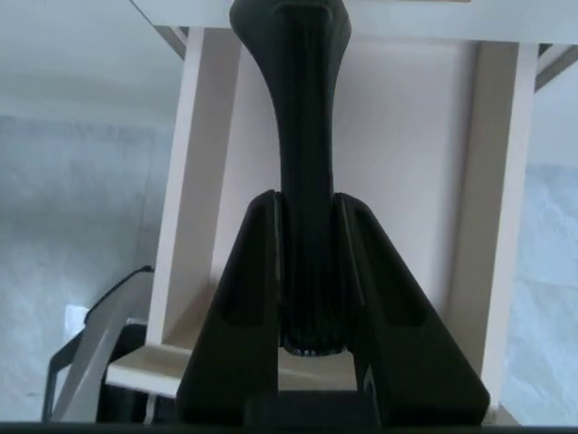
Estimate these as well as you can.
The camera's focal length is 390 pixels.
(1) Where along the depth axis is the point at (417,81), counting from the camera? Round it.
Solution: The camera sees the point at (417,81) at a depth of 54 centimetres.
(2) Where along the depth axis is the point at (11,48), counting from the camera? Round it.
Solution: The camera sees the point at (11,48) at a depth of 50 centimetres.
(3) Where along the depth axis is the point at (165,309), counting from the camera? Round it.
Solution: The camera sees the point at (165,309) at a depth of 42 centimetres.
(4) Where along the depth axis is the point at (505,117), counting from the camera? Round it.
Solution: The camera sees the point at (505,117) at a depth of 42 centimetres.
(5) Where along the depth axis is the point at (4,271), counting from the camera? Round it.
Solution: The camera sees the point at (4,271) at a depth of 106 centimetres.
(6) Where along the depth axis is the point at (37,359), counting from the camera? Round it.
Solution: The camera sees the point at (37,359) at a depth of 107 centimetres.
